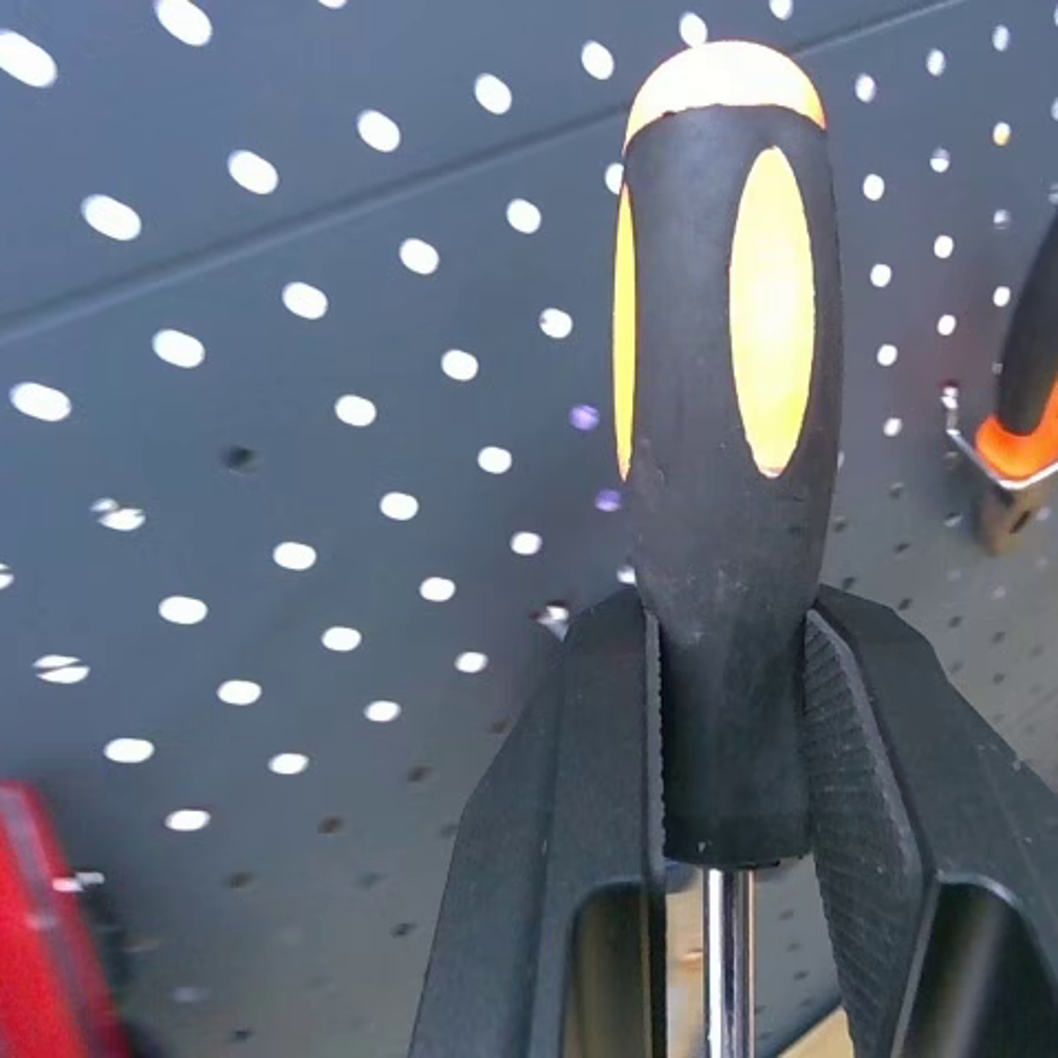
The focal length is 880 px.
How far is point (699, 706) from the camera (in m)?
0.09
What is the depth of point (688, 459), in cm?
8.3
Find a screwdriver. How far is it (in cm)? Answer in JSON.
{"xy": [728, 331], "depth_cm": 8.1}
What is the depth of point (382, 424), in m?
0.17
